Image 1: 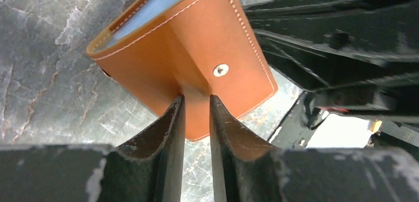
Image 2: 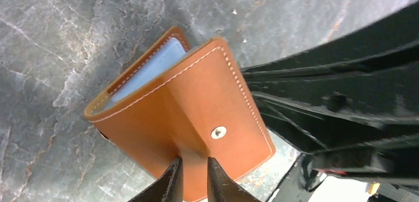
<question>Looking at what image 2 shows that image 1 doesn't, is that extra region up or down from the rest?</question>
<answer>up</answer>
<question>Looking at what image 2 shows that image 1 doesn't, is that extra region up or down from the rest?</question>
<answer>up</answer>
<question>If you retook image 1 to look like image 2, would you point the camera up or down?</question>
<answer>up</answer>
